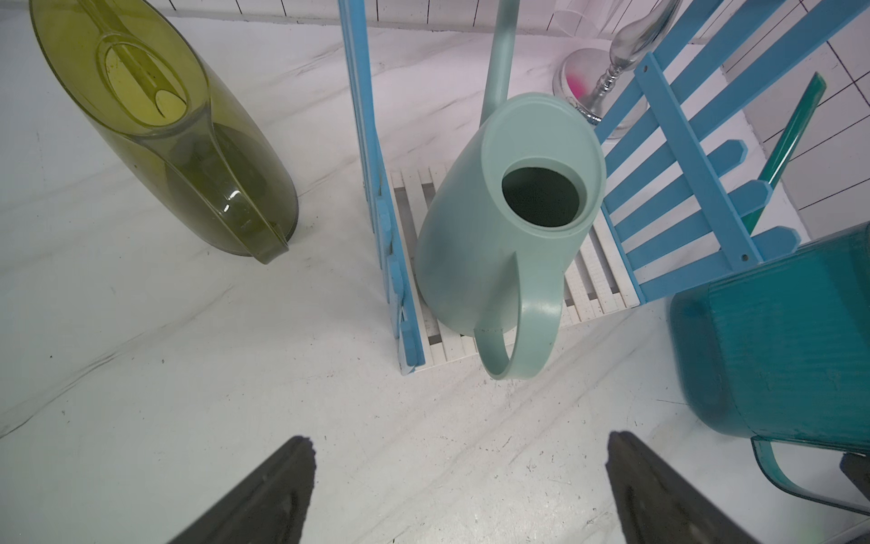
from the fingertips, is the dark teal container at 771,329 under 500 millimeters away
yes
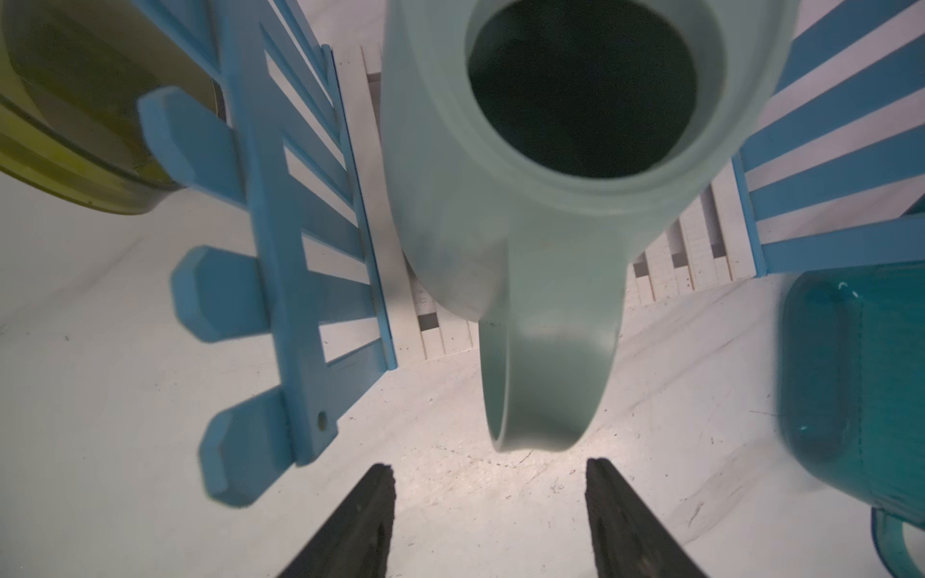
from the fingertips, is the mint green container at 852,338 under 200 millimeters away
no
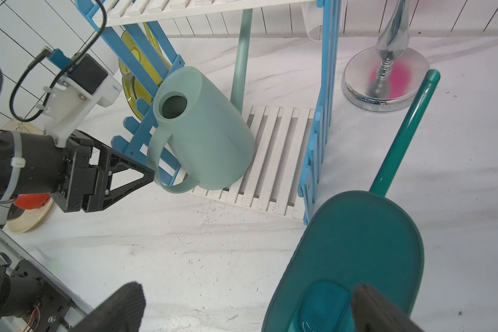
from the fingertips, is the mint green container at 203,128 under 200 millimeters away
no
